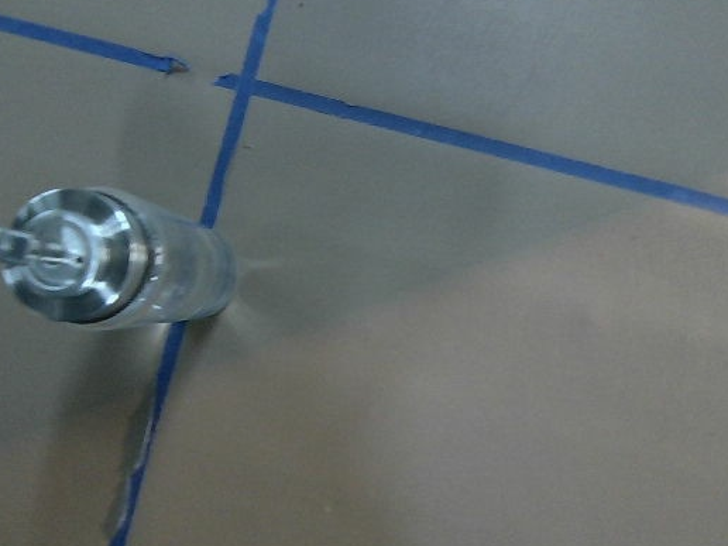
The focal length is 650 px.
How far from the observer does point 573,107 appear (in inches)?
16.28

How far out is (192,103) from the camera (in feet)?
1.354

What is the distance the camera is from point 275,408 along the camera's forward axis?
409 mm

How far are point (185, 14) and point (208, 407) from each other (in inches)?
9.80

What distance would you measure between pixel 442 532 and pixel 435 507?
0.016 metres

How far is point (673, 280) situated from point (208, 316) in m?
0.292

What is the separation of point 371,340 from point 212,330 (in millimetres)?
101

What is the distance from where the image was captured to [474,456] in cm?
40.9

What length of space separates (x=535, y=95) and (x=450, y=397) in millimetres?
197

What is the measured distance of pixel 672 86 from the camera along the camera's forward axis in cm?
41.4

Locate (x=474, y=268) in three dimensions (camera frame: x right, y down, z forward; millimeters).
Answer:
(70, -3, 411)

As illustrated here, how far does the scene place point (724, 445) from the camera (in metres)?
0.410

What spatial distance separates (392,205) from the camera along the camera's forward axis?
41.2cm

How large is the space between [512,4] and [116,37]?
252 mm

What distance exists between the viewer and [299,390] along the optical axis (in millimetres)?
409

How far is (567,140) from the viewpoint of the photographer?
413mm

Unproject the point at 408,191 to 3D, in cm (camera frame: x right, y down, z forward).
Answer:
(2.8, -5.2, 41.2)

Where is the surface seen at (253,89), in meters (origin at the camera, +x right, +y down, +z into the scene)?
(-0.070, -0.116, 0.413)
